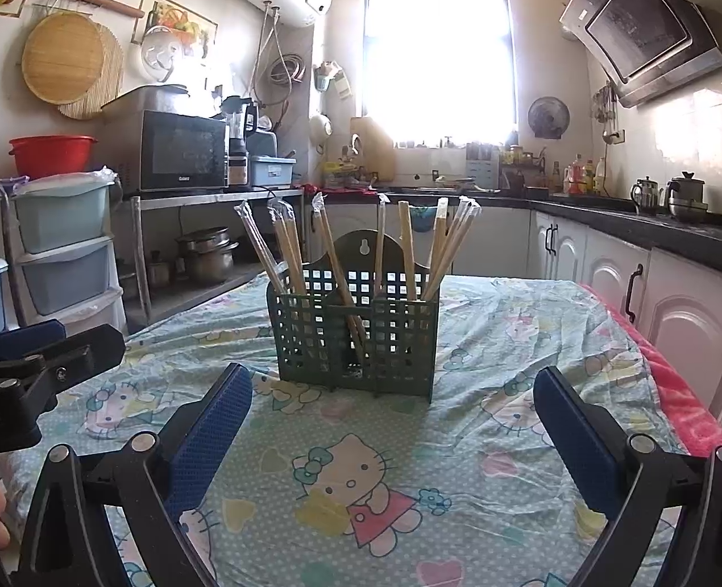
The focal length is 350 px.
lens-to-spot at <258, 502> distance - 215 mm
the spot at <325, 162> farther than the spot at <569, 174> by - 642 mm
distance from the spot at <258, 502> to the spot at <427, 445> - 147 mm
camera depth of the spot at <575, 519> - 170 mm
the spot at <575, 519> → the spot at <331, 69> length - 2560 mm
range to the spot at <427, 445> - 276 mm
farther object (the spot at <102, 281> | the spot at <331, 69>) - the spot at <331, 69>
